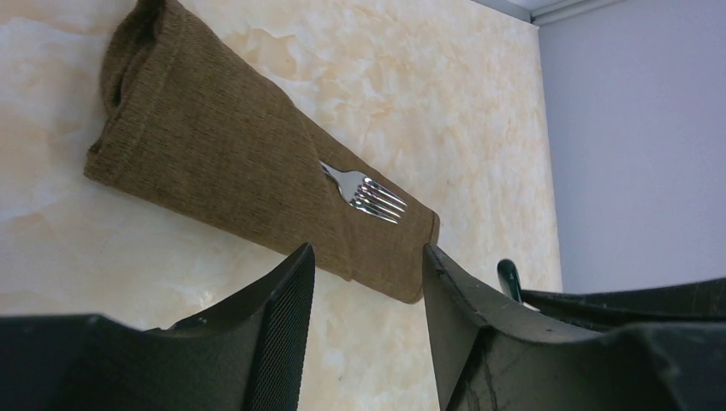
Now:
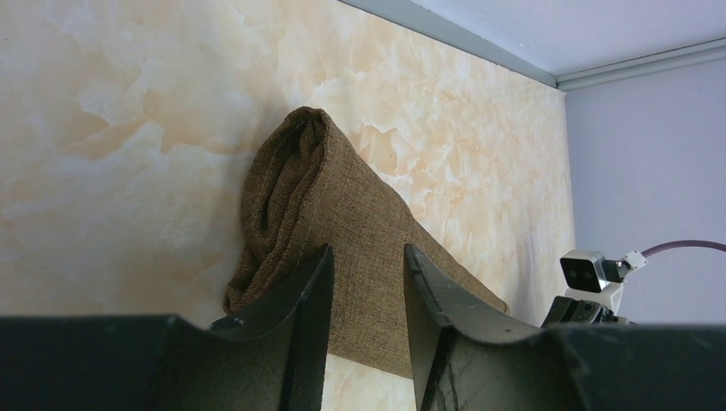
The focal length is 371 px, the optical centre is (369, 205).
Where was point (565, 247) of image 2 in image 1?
[537, 183]
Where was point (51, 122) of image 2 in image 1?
out of view
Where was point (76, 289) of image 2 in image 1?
out of view
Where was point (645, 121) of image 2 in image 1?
[622, 51]
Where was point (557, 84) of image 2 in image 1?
[532, 19]
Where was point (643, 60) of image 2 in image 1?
out of view
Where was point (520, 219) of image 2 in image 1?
[470, 146]
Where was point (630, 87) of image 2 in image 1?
[606, 16]
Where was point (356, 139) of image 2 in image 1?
[241, 39]
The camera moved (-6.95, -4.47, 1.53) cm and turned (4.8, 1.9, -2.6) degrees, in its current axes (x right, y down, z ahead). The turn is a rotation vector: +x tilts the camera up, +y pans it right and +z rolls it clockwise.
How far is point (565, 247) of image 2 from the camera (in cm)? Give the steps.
Match in image 1: (537, 183)
Lens distortion: small
Corrected for the turn = (537, 183) rotated by (-4.8, -1.9, 2.6) degrees = (522, 221)
Shift in x = 522 − 565 = -43 px
Pixels from centre = 522 − 369 = 153 px
Depth = (focal length × move right − pixels from centre × move ahead) / shift = (371 × (-6.95) − 153 × 1.53) / (-43) = (-2578.45 − 234.09) / (-43) = -2812.54 / (-43) = 65.4 cm
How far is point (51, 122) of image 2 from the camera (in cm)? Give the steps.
Match in image 1: out of view, so can't triangulate
Depth by eye ≈ 9.8 cm
